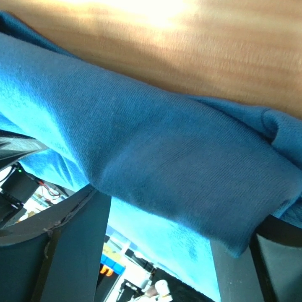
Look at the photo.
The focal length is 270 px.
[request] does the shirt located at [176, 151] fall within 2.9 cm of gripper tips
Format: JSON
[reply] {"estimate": false}
